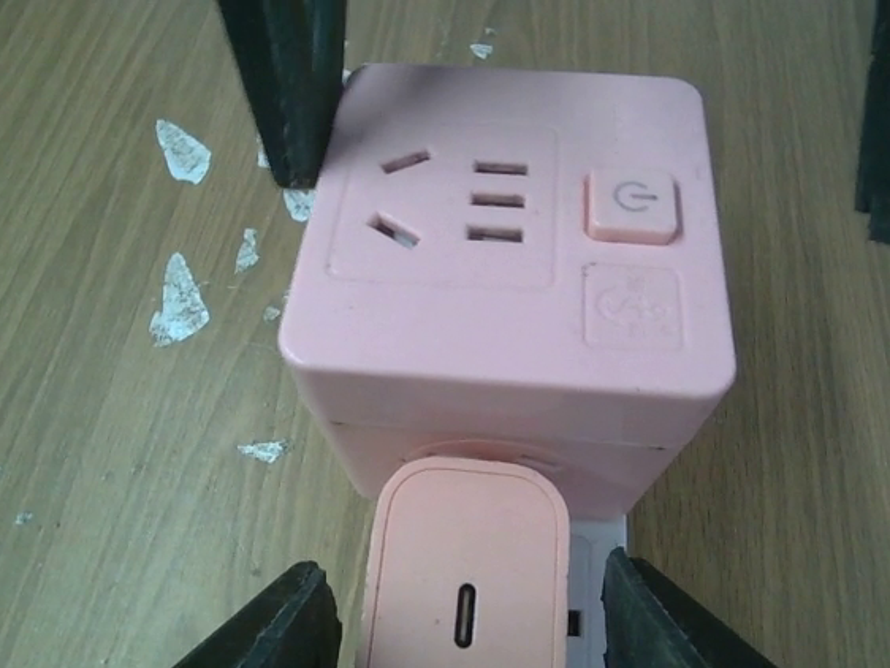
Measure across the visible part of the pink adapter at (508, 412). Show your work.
Physical span ≈ 5.5 cm
Edges: (312, 412), (711, 412)
Span in the image = 711 − 312 = 399 px
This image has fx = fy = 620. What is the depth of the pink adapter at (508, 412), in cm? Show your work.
Distance = focal length × physical span ÷ span in the image = 620 × 5.5 ÷ 399 = 8.5 cm
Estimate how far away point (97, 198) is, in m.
0.21
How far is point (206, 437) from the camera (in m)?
0.17
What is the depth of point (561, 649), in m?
0.08
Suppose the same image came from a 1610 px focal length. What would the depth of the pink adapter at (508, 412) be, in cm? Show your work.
Distance = focal length × physical span ÷ span in the image = 1610 × 5.5 ÷ 399 = 22.2 cm
